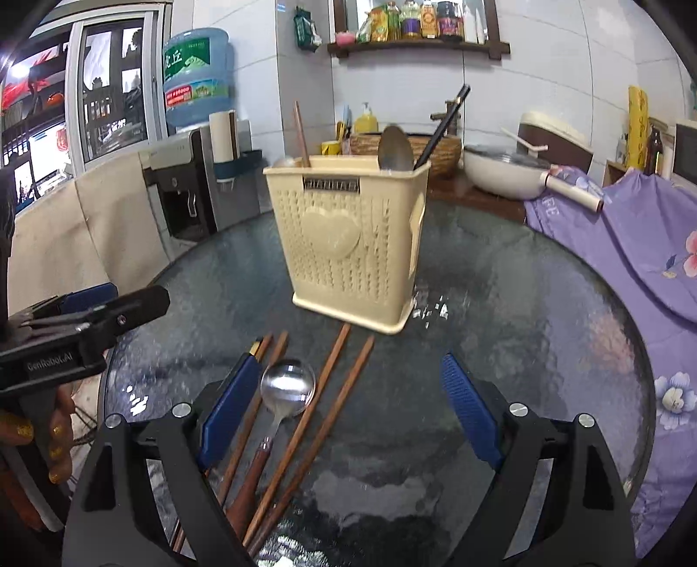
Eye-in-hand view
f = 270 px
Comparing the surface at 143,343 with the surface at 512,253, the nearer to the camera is the surface at 143,343.
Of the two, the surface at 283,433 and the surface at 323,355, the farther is the surface at 323,355.
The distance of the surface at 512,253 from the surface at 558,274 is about 9.1 centimeters.
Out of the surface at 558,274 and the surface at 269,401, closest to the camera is the surface at 269,401.
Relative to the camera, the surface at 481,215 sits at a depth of 53.9 centimeters.
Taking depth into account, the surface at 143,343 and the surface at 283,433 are 22.5 centimeters apart.
